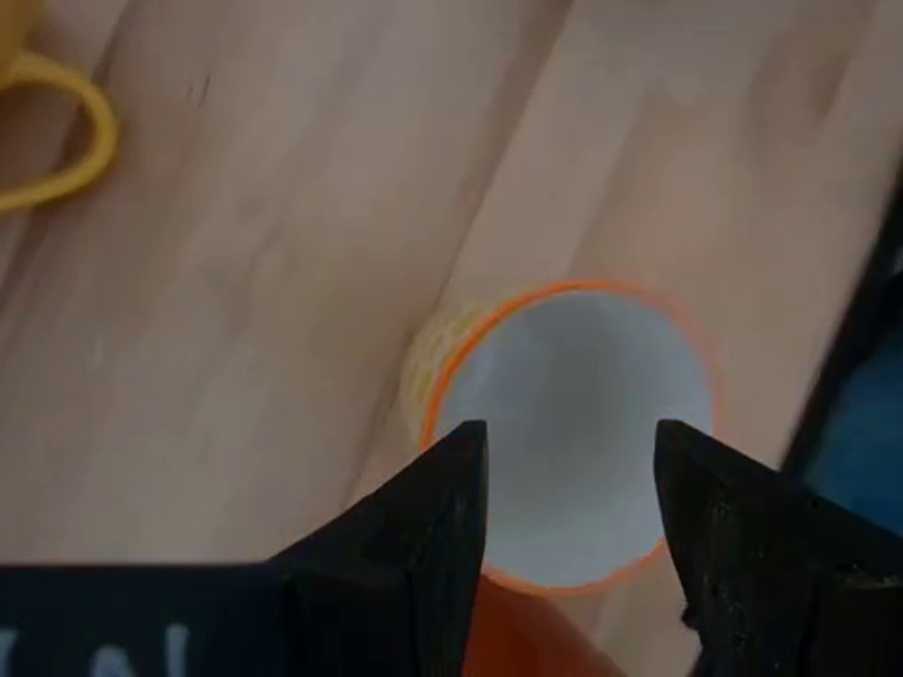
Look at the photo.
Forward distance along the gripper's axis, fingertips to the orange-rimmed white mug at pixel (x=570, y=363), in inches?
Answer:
2.0 in
